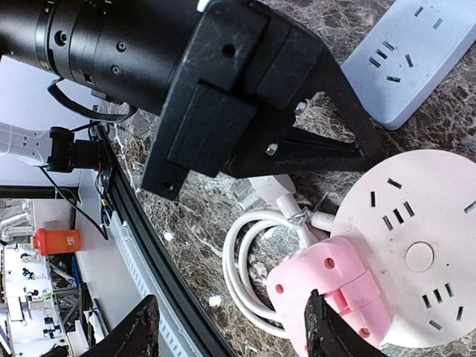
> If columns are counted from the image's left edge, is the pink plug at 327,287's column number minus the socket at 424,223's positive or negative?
negative
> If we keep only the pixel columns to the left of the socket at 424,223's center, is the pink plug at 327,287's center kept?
yes
